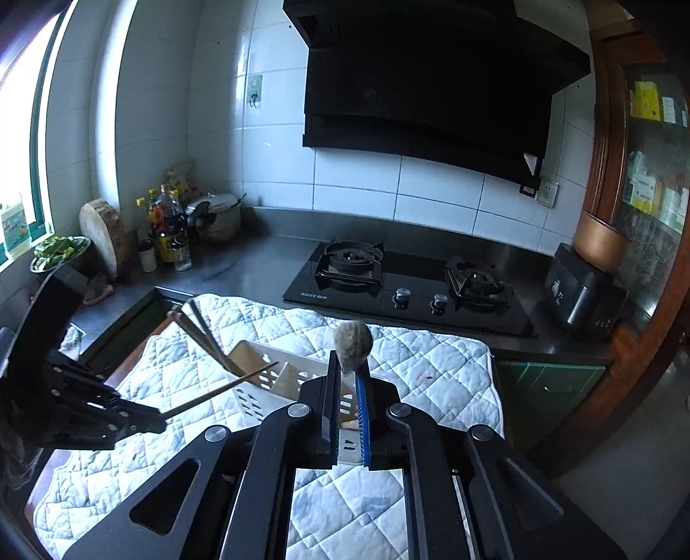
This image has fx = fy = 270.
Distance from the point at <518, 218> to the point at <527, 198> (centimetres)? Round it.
~10 cm.
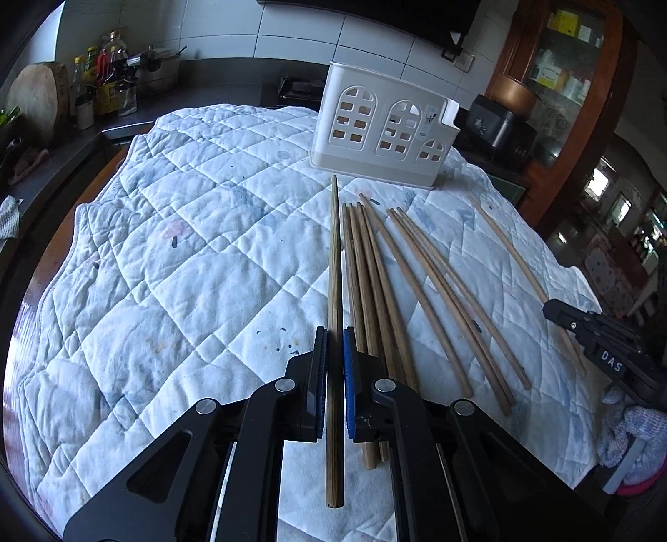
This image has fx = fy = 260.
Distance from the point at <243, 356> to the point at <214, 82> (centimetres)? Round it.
~110 cm.
